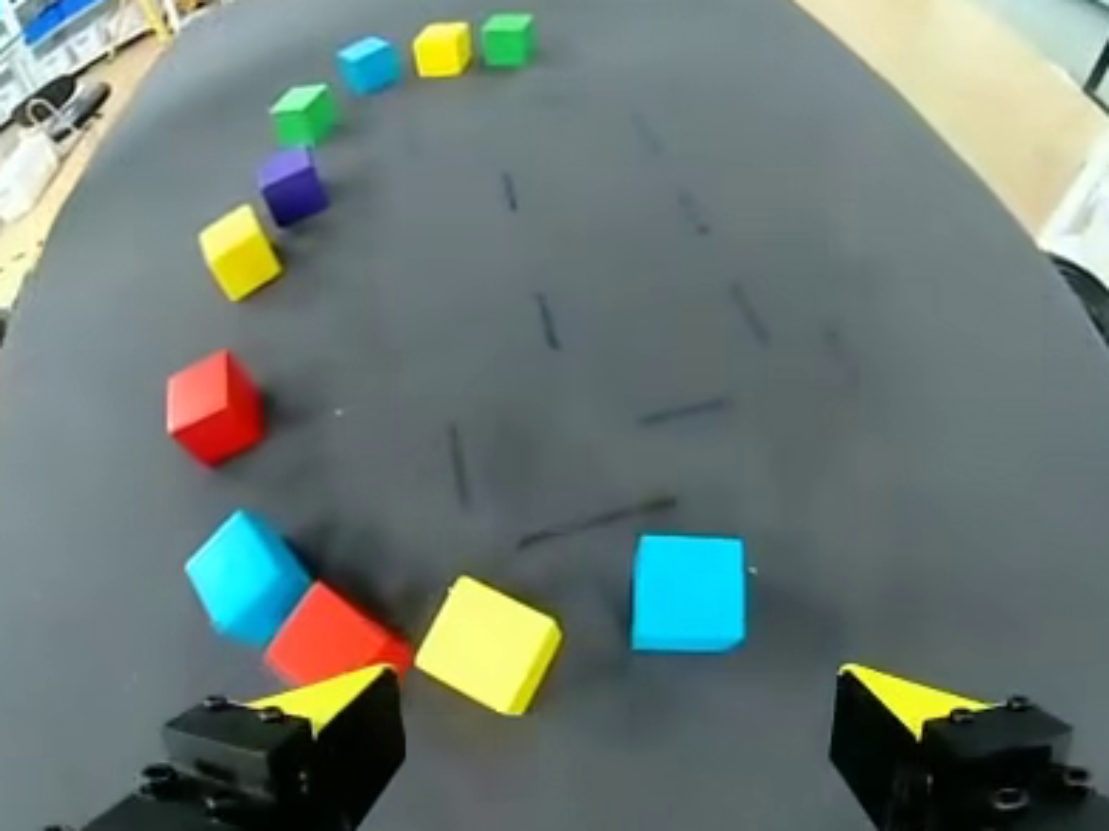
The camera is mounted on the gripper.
If the red cube at [214, 406] were picked up and set down at the blue cube at [687, 577], which way would it have moved across the image: left or right?
right
Which direction, right or left, gets the yellow cube at [486, 648] over to the blue cube at [687, 577]?
right
quick one: in the image, would the red cube at [214, 406] go down or up to get to the yellow cube at [486, 648]?
down
If the red cube at [214, 406] were slid to the blue cube at [687, 577], which way would it move in the image, down or up?
down
At a 5.6 centimeters opening, is the blue cube at [687, 577] too wide for the gripper fingers? Reply YES or NO.
NO
